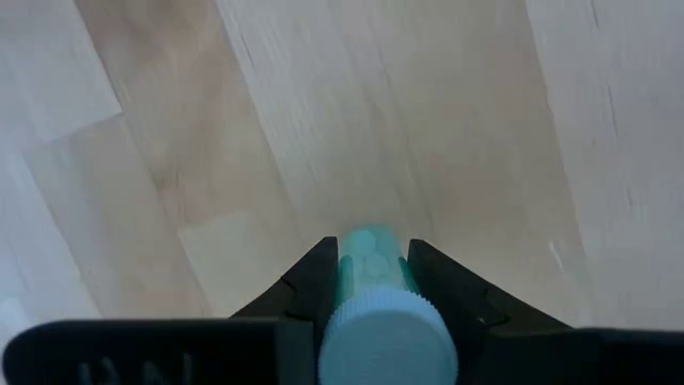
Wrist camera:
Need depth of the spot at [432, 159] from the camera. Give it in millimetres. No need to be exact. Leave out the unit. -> 118
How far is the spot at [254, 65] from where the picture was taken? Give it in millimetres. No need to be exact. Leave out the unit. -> 118
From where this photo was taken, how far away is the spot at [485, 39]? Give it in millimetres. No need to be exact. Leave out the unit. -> 109
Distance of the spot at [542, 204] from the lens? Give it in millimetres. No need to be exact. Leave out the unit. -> 117
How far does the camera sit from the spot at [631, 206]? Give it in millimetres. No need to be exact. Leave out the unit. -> 115
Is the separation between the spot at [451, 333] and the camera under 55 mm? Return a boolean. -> false
